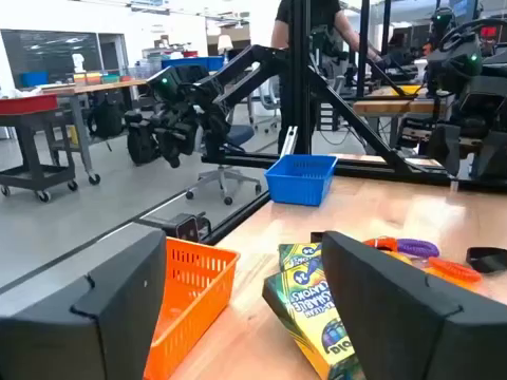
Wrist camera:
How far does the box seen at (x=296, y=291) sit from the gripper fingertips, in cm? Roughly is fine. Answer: 24cm.
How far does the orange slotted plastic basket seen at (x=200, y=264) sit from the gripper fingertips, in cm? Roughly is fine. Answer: 30cm.
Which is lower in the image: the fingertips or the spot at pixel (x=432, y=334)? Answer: The spot at pixel (x=432, y=334).
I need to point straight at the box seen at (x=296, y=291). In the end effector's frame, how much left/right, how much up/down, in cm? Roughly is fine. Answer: Right 6cm, down 15cm.
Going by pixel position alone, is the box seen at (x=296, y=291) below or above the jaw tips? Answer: Below.
